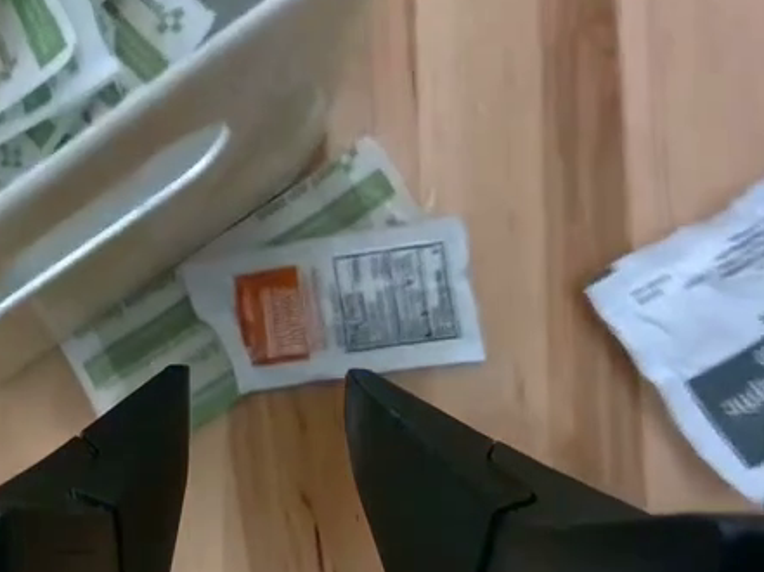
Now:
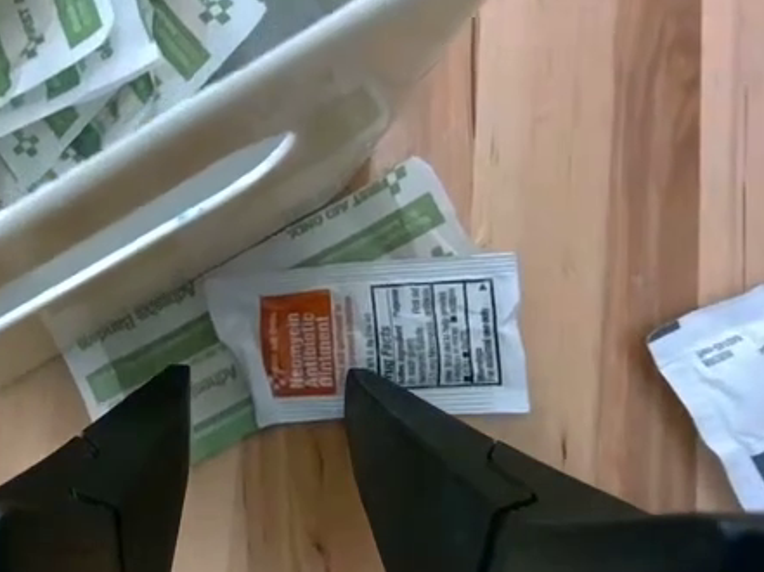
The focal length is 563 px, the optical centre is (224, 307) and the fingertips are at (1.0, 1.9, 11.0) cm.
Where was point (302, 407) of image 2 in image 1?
[280, 374]
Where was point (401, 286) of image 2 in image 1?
[360, 256]
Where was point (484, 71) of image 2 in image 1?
[422, 50]
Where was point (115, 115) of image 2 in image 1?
[87, 123]
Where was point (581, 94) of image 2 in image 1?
[512, 66]
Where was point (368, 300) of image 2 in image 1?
[331, 271]
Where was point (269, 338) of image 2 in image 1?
[245, 314]
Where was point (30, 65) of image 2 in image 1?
[6, 85]
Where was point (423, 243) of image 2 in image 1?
[378, 215]
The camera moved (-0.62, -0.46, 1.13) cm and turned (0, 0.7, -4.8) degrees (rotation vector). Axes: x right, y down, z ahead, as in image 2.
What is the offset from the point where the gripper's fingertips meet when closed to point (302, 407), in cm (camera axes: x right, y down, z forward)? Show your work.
In image 1: (280, 374)
Lens distortion: small
Without the rotation = (280, 374) rotated by (0, -0.7, 4.8) degrees = (267, 378)
Disparity in x = 267 - 302 = -35 px
Pixels from centre = 267 - 224 = 43 px
Depth = (focal length * move right - pixels from centre * move ahead) / disparity = (563 * (-0.62) - 43 * 1.13) / (-35) = (-349.06 - 48.59) / (-35) = -397.65 / (-35) = 11.4 cm
Right of the camera = (x - centre x) * depth / focal length = (302 - 224) * 11.4 / 563 = 1.6 cm
Down from the camera = (y - centre y) * depth / focal length = (407 - 307) * 11.4 / 563 = 2.0 cm
From the fingertips = (right, down, depth) - fingertips = (1.6, 2.0, 11.4) - (1.0, 1.9, 11.0) = (0.6, 0.1, 0.4) cm
Between the fingers? yes
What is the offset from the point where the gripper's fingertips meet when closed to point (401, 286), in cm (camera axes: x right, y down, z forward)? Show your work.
In image 1: (360, 256)
Lens distortion: small
Without the rotation = (360, 256) rotated by (0, -0.7, 4.8) degrees = (357, 267)
Disparity in x = 357 - 401 = -44 px
Pixels from centre = 357 - 224 = 133 px
Depth = (focal length * move right - pixels from centre * move ahead) / disparity = (563 * (-0.62) - 133 * 1.13) / (-44) = (-349.06 - 150.29) / (-44) = -499.35 / (-44) = 11.3 cm
Right of the camera = (x - centre x) * depth / focal length = (401 - 224) * 11.3 / 563 = 3.6 cm
Down from the camera = (y - centre y) * depth / focal length = (286 - 307) * 11.3 / 563 = -0.4 cm
From the fingertips = (right, down, depth) - fingertips = (3.6, -0.4, 11.3) - (1.0, 1.9, 11.0) = (2.6, -2.3, 0.3) cm
Between the fingers? no
